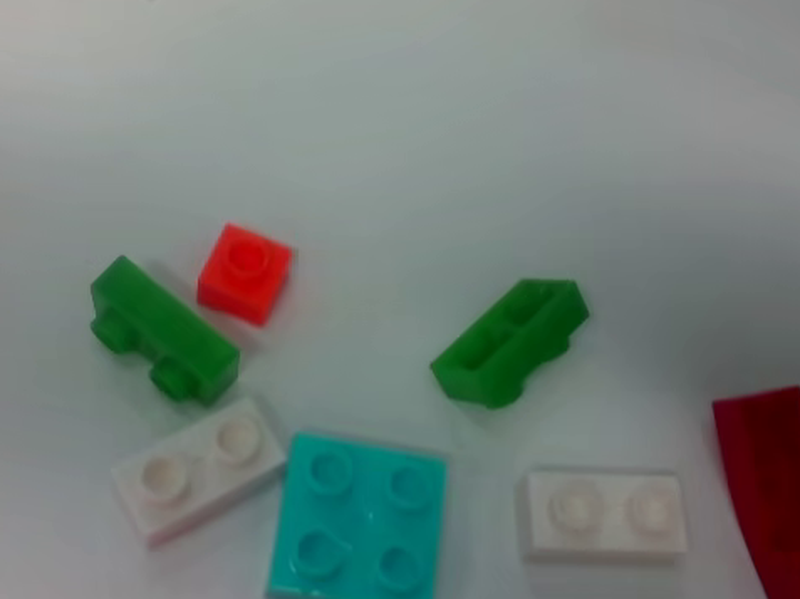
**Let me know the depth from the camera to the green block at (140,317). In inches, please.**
8.0 inches

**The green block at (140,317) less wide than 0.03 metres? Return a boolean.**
True

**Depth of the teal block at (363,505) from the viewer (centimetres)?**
20.0 centimetres

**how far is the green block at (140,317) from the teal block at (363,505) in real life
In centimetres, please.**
5.8 centimetres

